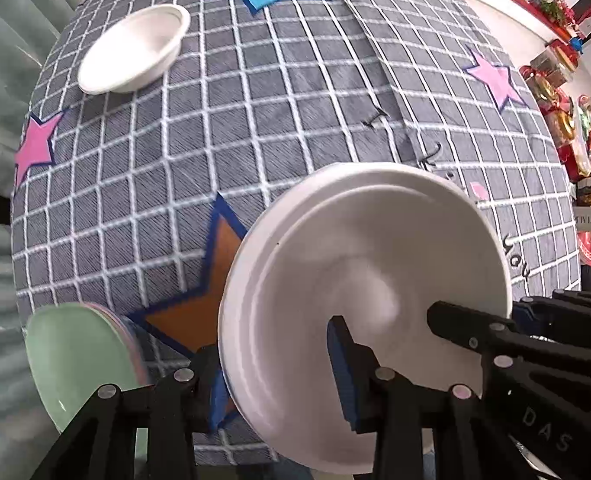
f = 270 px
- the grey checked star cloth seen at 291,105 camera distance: 21.7cm.
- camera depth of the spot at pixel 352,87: 22.3cm.
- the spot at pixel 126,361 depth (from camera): 15.3cm.
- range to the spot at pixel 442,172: 22.2cm.
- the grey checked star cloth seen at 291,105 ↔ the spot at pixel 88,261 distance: 23.3cm.
